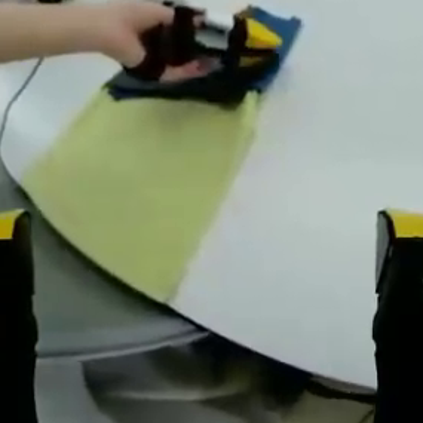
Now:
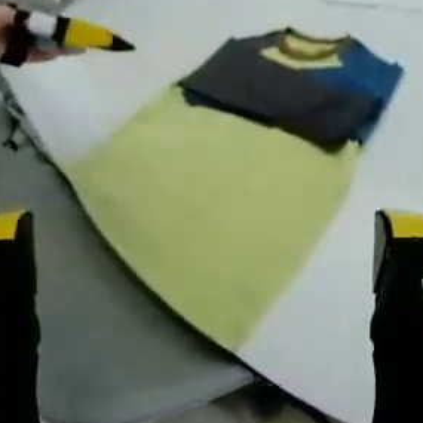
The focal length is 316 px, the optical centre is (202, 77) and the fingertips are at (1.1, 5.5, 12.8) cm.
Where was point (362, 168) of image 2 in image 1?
[267, 124]
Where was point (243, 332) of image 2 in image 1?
[173, 286]
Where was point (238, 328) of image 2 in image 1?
[168, 283]
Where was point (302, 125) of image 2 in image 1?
[209, 94]
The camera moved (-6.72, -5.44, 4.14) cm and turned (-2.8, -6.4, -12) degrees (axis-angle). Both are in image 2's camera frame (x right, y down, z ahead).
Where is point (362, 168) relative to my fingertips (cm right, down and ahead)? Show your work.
Same point in image 1: (267, 124)
Lens distortion: too large to triangulate
Depth by eye ≈ 28.7 cm
Right of the camera ≈ 16.6 cm
Down from the camera ≈ 9.4 cm
From the fingertips = (right, down, depth) − fingertips = (16.6, 9.4, 28.7) − (1.1, 5.5, 12.8) = (15.5, 3.9, 15.9) cm
Would the fingertips close on that exact spot? no
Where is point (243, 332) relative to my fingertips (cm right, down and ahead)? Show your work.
Same point in image 1: (173, 286)
Lens distortion: too large to triangulate
Depth by eye ≈ 19.4 cm
Right of the camera ≈ 3.4 cm
Down from the camera ≈ 20.9 cm
From the fingertips = (right, down, depth) − fingertips = (3.4, 20.9, 19.4) − (1.1, 5.5, 12.8) = (2.3, 15.4, 6.6) cm
Would the fingertips close on that exact spot? no
